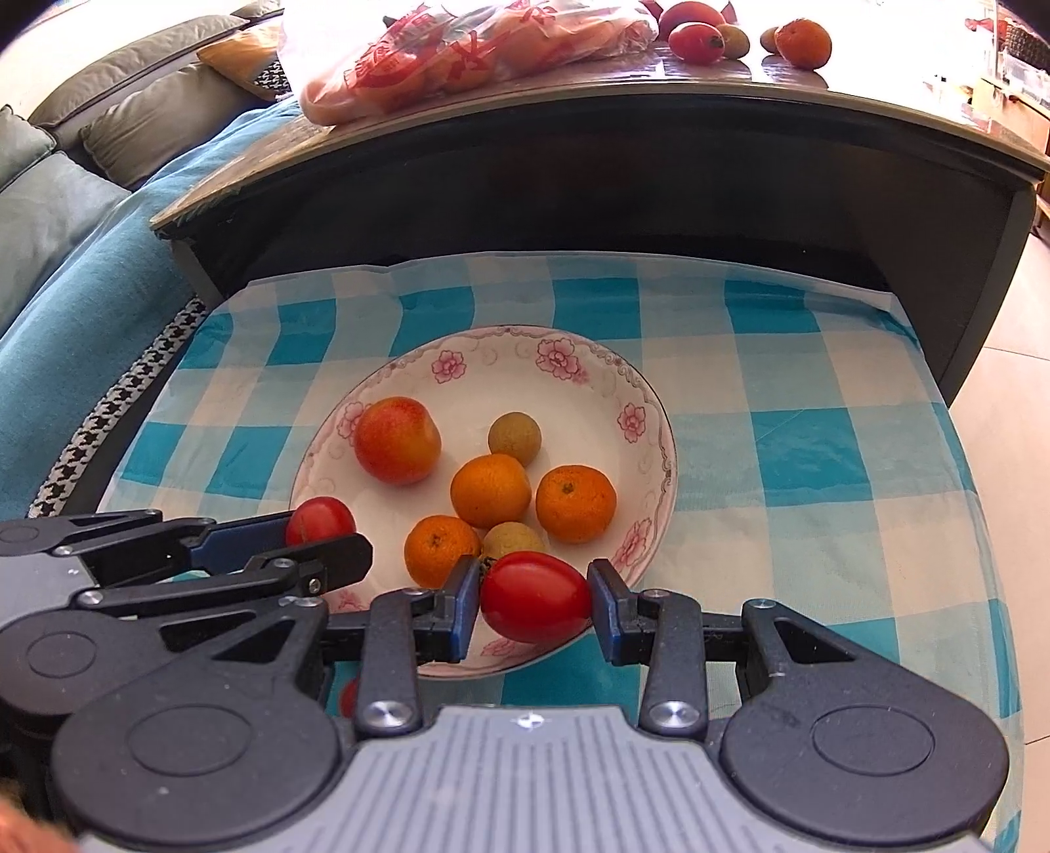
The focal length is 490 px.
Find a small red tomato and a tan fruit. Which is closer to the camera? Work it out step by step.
Small red tomato: at (533, 596), depth ≈ 12.5 cm
Tan fruit: at (516, 436), depth ≈ 22.4 cm
Compare the depths: 12.5 < 22.4
Answer: small red tomato
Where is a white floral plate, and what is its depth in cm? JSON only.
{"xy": [599, 416], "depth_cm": 23.7}
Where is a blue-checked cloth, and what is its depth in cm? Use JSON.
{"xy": [825, 484], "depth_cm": 19.9}
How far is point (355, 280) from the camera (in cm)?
32.6
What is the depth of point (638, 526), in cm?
18.9
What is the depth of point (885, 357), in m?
0.227
